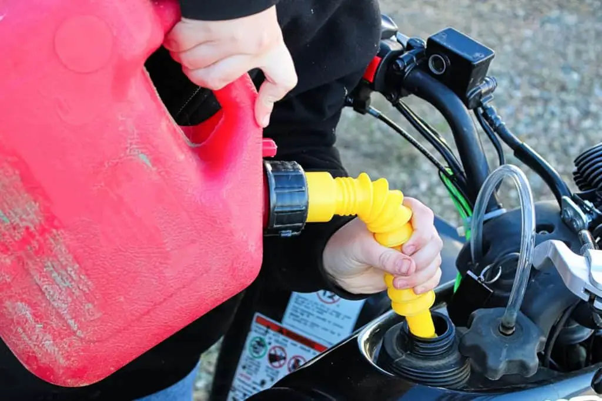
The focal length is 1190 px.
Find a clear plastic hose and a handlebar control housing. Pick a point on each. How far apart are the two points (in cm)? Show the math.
Clear plastic hose: at (524, 235), depth ≈ 92.2 cm
Handlebar control housing: at (458, 61), depth ≈ 108.8 cm
Difference in the image plane ≈ 15.7 cm
Depth difference = 108.8 - 92.2 = 16.6 cm
Straight-line distance = sqrt(difference in the image plane^2 + depth difference^2) = sqrt(15.7^2 + 16.6^2) = 22.8 cm
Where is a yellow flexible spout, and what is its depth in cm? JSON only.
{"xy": [378, 223], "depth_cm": 93.0}
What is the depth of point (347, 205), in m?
0.897
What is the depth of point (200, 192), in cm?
82.0
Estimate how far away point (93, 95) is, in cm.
76.4
